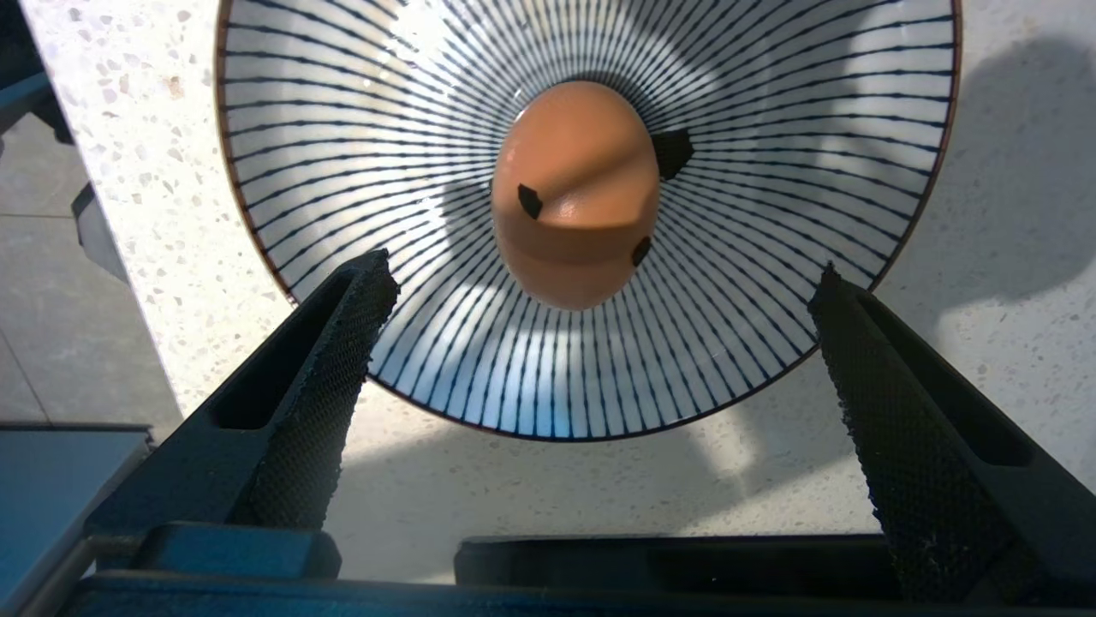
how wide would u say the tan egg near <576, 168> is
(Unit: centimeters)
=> Around 4.1 cm, I'd say.
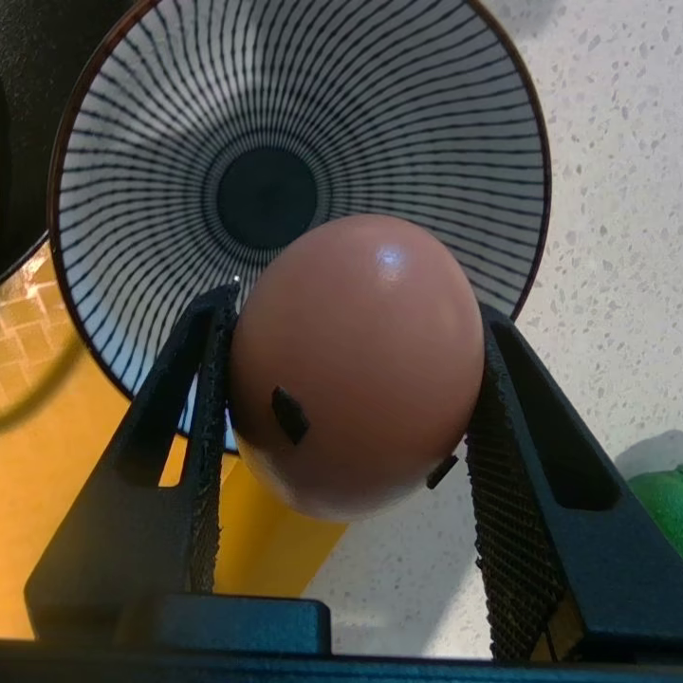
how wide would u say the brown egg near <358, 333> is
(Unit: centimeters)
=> Around 4.1 cm, I'd say.
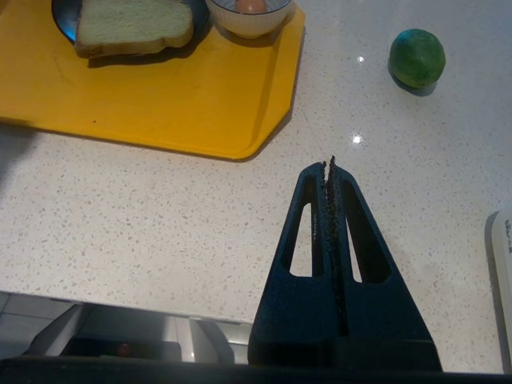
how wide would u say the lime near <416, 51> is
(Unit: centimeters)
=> Around 7.1 cm, I'd say.
